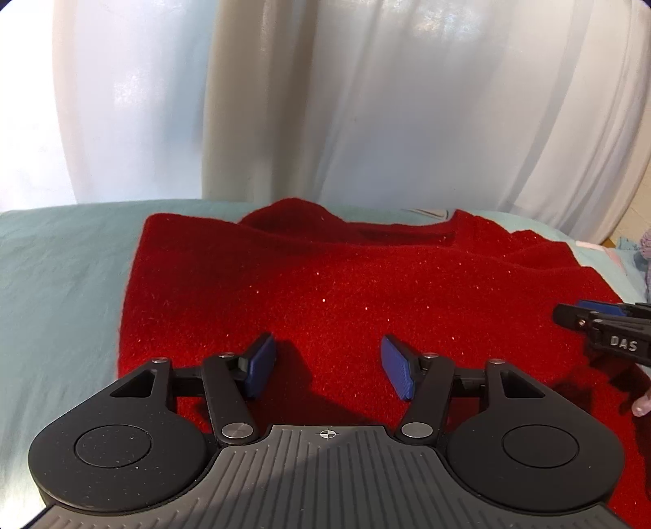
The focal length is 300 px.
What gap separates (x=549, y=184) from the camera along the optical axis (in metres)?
0.449

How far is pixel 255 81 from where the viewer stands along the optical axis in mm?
266

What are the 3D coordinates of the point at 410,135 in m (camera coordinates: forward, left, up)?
(0.372, -0.114, 0.179)

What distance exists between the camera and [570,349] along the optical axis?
0.570 ft

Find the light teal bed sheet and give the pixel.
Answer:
(57,285)

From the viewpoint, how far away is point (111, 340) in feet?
0.538

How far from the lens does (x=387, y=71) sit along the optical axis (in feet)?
1.000

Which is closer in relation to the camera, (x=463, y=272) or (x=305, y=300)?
(x=305, y=300)

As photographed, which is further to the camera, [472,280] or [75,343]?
[472,280]

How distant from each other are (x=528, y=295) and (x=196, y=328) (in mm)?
251

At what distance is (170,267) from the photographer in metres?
0.190

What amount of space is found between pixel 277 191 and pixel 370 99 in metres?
0.168

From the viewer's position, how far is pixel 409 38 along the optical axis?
10.85 inches

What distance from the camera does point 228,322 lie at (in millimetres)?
167

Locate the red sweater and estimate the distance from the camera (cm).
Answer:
[325,293], 19.3 cm

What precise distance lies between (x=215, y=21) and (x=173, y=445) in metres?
0.328

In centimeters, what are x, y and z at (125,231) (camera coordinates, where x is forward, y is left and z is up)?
(25.1, 19.7, 3.7)

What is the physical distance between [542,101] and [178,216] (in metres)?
0.531

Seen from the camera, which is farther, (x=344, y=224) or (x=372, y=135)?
(x=372, y=135)
